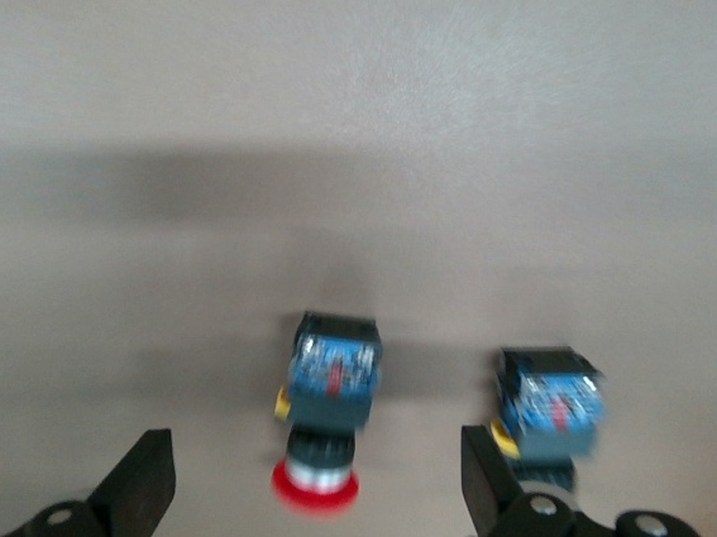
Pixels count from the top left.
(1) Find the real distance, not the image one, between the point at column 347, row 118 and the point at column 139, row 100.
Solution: 81 millimetres
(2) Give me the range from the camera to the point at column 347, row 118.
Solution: 191 millimetres
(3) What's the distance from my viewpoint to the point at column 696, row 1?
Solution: 184 millimetres
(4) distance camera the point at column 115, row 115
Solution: 187 millimetres
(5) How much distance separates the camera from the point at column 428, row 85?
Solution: 189 millimetres
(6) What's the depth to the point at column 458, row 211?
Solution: 203 millimetres
